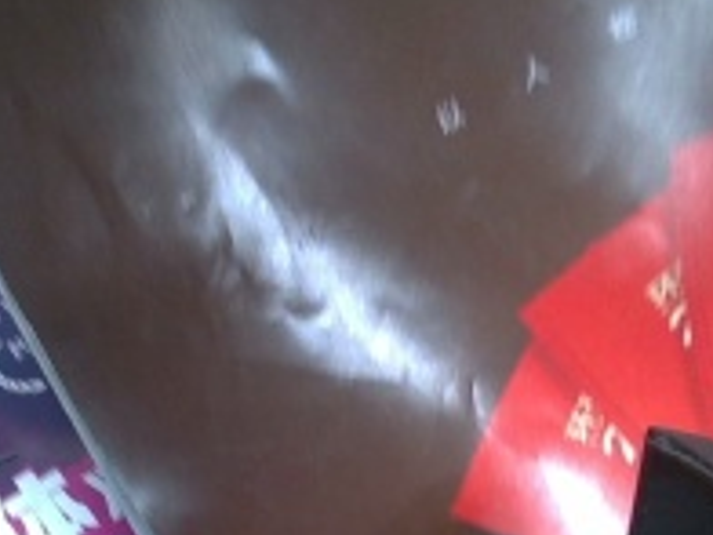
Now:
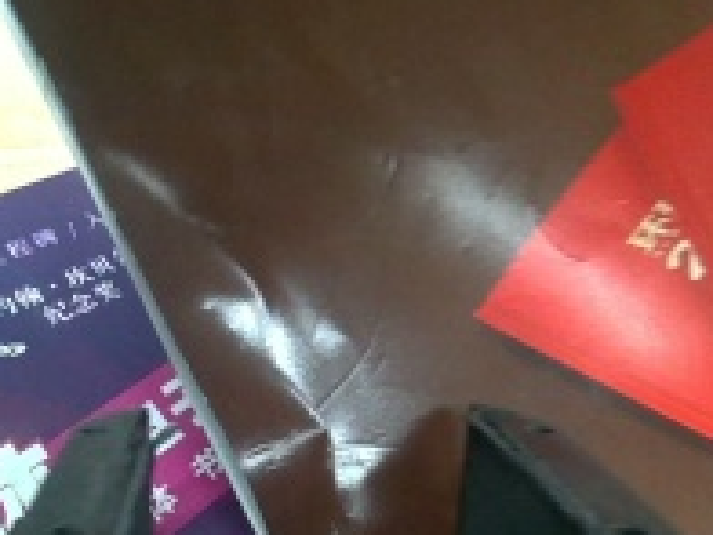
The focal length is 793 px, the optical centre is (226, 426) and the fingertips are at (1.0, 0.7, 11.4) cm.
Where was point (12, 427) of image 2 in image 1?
[31, 457]
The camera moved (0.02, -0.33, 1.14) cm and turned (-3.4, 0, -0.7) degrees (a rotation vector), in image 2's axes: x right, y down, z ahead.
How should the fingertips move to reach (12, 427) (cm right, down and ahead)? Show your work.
In image 1: (31, 457)
Lens distortion: small
Without the rotation = (31, 457) rotated by (3.4, 0, 0.7) degrees = (31, 408)
Parallax in x = 31 - 12 = 19 px
Pixels from centre = 31 - 226 = -195 px
Depth = (focal length * move right - pixels from centre * move ahead) / parallax = (793 * 0.02 - (-195) * 1.14) / 19 = (15.86 - (-222.3)) / 19 = 238.16 / 19 = 12.5 cm
Right of the camera = (x - centre x) * depth / focal length = (12 - 226) * 12.5 / 793 = -3.4 cm
Down from the camera = (y - centre y) * depth / focal length = (427 - 426) * 12.5 / 793 = 0.0 cm
From the fingertips = (right, down, depth) - fingertips = (-3.4, 0.0, 12.5) - (1.0, 0.7, 11.4) = (-4.4, -0.7, 1.1) cm
Between the fingers? maybe
